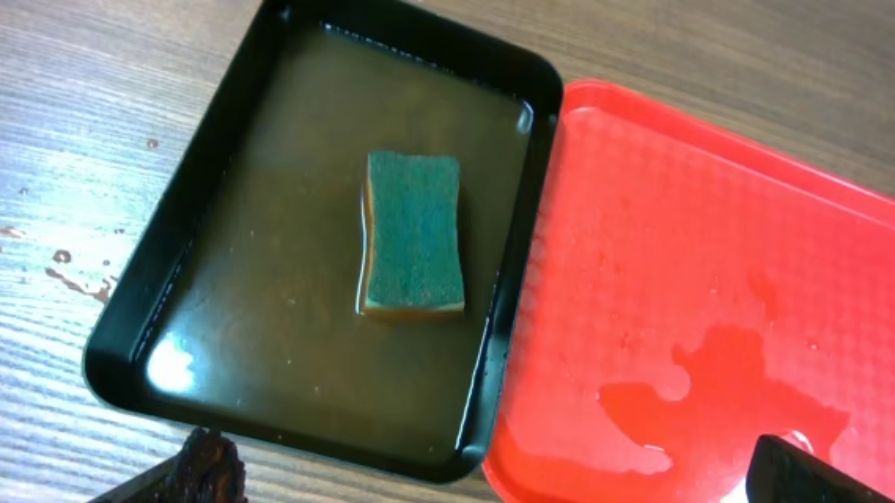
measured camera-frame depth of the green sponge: 27.6 centimeters
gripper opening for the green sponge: 5.0 centimeters
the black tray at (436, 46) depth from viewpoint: 33.6 centimeters
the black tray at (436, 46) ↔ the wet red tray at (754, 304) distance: 28.6 centimeters
